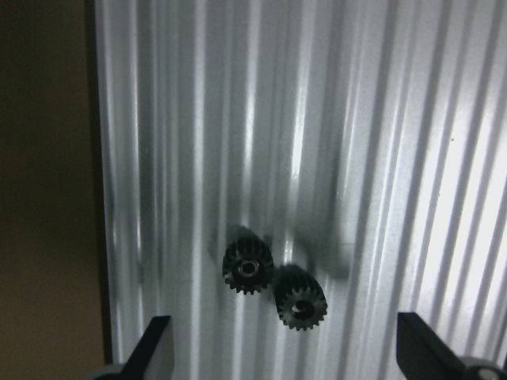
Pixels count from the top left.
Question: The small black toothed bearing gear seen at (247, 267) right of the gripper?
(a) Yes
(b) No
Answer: b

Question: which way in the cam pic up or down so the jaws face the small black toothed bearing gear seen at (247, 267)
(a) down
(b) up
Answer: b

